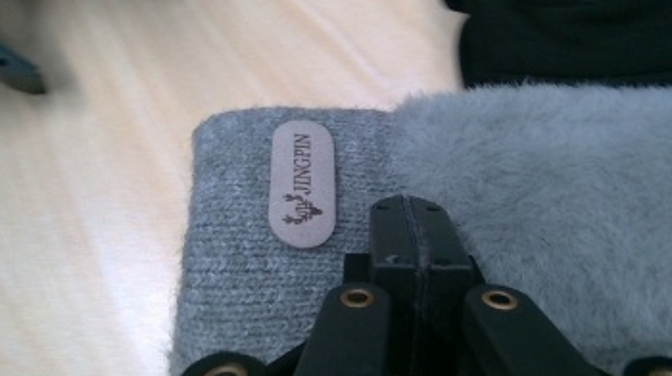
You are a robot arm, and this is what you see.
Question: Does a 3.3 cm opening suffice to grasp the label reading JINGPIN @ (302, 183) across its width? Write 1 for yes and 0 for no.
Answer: 1

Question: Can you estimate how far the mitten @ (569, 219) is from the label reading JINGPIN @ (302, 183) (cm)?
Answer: 7.4 cm.

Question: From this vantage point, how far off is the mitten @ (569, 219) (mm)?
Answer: 109 mm.

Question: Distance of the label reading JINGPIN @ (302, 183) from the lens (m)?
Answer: 0.123 m.

